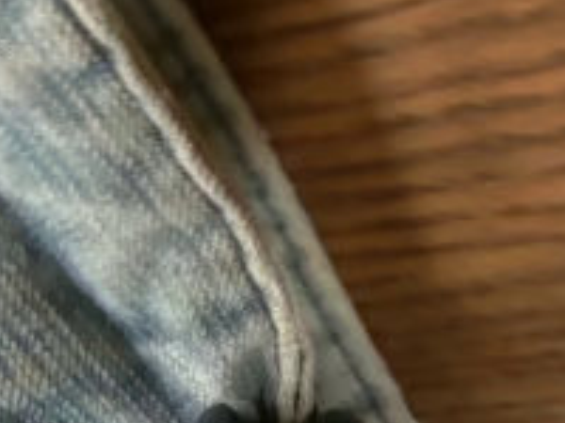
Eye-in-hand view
**Question:** How far away from the viewer does pixel x=306, y=331 sit (cm)?
**Answer:** 10.7

**Question:** Depth estimate for pixel x=368, y=122, please. [cm]
**Answer:** 10.1

**Question:** Checking: how far is pixel x=66, y=297 from my camera right now (cm)?
**Answer:** 11.3

**Question:** How far is pixel x=139, y=23 away from pixel x=162, y=294 (cm)?
**Answer:** 3.2

**Question:** Work out how far pixel x=139, y=23 is from the camera's viewpoint. [cm]
**Answer:** 10.2

